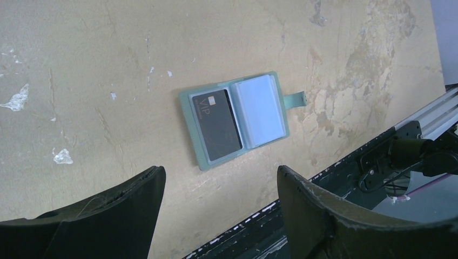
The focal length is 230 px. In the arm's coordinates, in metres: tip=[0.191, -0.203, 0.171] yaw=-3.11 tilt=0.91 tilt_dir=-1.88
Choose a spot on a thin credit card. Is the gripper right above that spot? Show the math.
Thin credit card: at (212, 102)
Where the gripper would land: (175, 152)
Offset right in the picture ≈ 0.044 m
Offset up in the picture ≈ 0.065 m
Picture right, in the arm's axes = (cos(yaw), sin(yaw)) = (cos(-3.11), sin(-3.11)) = (-1.000, -0.032)
Picture up, in the arm's axes = (-sin(yaw), cos(yaw)) = (0.032, -1.000)
Move = offset right × picture right + offset up × picture up = 0.044 × (-1.000, -0.032) + 0.065 × (0.032, -1.000) = (-0.042, -0.066) m
Goal = tip + move = (0.191, -0.203) + (-0.042, -0.066) = (0.149, -0.269) m
Distance to move = √((-0.042)² + (-0.066)²) = 0.078 m
Lined up (within 0.02 m)? 0.078 ≥ 0.02, so no
